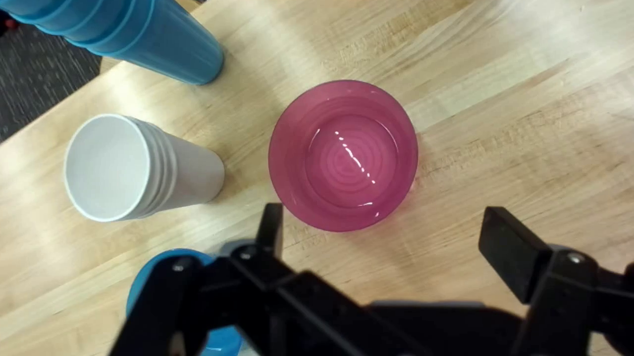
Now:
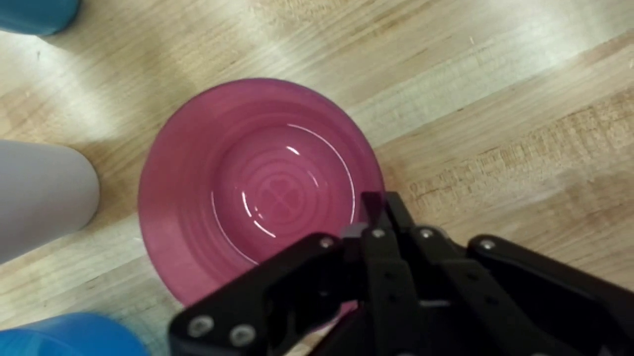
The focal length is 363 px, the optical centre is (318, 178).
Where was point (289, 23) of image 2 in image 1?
[344, 70]
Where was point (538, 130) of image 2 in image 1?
[505, 127]
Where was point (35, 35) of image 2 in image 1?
[195, 84]
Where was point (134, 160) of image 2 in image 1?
[247, 156]
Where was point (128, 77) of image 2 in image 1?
[247, 106]
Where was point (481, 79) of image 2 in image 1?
[465, 96]
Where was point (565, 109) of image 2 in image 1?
[523, 113]
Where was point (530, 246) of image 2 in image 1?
[505, 204]
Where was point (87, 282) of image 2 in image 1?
[212, 235]
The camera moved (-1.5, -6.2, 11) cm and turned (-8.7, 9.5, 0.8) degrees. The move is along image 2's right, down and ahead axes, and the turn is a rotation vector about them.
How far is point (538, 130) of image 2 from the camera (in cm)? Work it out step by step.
In image 1: (505, 127)
Lens distortion: small
Corrected for the turn = (505, 127) rotated by (8.7, -9.5, -0.8) degrees = (438, 72)
Shift in x = 438 - 538 = -100 px
Pixels from centre = 438 - 318 = 120 px
Depth = (focal length · move right - pixels from centre · move ahead) / shift = (363 · (-1.5) - 120 · 11) / (-100) = (-544.5 - 1320) / (-100) = -1864.5 / (-100) = 18.6 cm
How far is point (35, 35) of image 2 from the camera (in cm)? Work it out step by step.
In image 1: (195, 84)
Lens distortion: small
Corrected for the turn = (195, 84) rotated by (8.7, -9.5, -0.8) degrees = (112, 15)
Shift in x = 112 - 35 = 77 px
Pixels from centre = 112 - 318 = -206 px
Depth = (focal length · move right - pixels from centre · move ahead) / shift = (363 · (-1.5) - (-206) · 11) / 77 = (-544.5 - (-2266)) / 77 = 1721.5 / 77 = 22.4 cm
